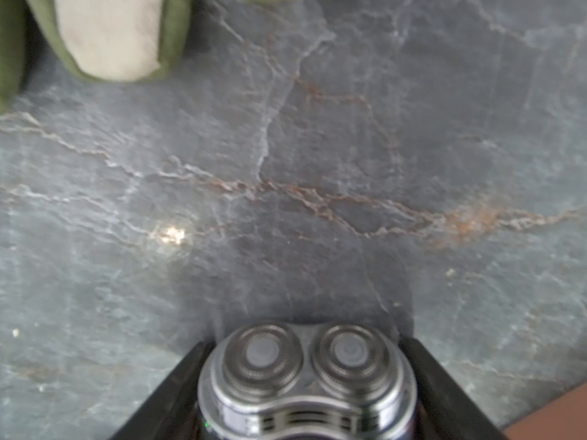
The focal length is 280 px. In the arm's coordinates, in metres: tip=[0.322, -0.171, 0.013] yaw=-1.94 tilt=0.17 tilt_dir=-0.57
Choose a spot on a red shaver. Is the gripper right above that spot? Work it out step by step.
Red shaver: pixel (306, 383)
Going straight down, the gripper lands at: (300, 354)
Gap right in the picture ≈ 0.001 m
Gap up in the picture ≈ 0.014 m, ignoring height (the point only appears below the landing spot because of the viewpoint)
Picture right, in the arm's axes = (cos(yaw), sin(yaw)) = (cos(-1.94), sin(-1.94)) = (-0.361, -0.933)
Picture up, in the arm's axes = (-sin(yaw), cos(yaw)) = (0.933, -0.361)
Move = gap right × picture right + gap up × picture up = 0.001 × (-0.361, -0.933) + 0.014 × (0.933, -0.361) = (0.013, -0.006) m
Goal = tip + move = (0.322, -0.171) + (0.013, -0.006) = (0.335, -0.177) m
Distance to move = √(0.013² + (-0.006)²) = 0.014 m
Lined up (within 0.02 m)? 0.014 < 0.02, so yes
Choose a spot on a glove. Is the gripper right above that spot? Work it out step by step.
Glove: pixel (112, 14)
Going straight down, the gripper lands at: (300, 354)
Gap right in the picture ≈ -0.037 m
Gap up in the picture ≈ 0.092 m
Picture right, in the arm's axes = (cos(yaw), sin(yaw)) = (cos(-1.94), sin(-1.94)) = (-0.361, -0.933)
Picture up, in the arm's axes = (-sin(yaw), cos(yaw)) = (0.933, -0.361)
Move = gap right × picture right + gap up × picture up = -0.037 × (-0.361, -0.933) + 0.092 × (0.933, -0.361) = (0.099, 0.001) m
Goal = tip + move = (0.322, -0.171) + (0.099, 0.001) = (0.421, -0.170) m
Distance to move = √(0.099² + 0.001²) = 0.099 m
Lined up (within 0.02 m)? 0.099 ≥ 0.02, so no
